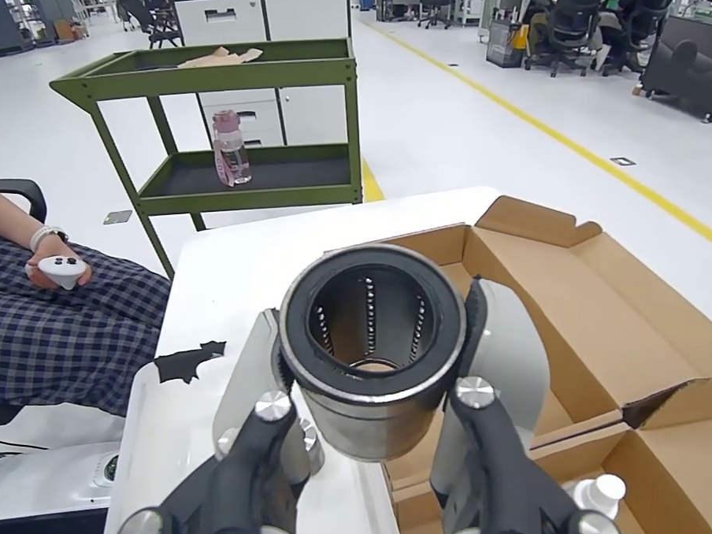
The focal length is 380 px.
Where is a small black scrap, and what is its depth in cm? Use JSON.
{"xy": [191, 361], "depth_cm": 35.0}
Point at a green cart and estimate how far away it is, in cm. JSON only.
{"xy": [192, 161], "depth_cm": 128.4}
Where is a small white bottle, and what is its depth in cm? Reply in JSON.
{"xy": [599, 491], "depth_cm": 20.6}
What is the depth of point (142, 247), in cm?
162.0
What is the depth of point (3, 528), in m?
0.53
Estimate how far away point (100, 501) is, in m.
0.56
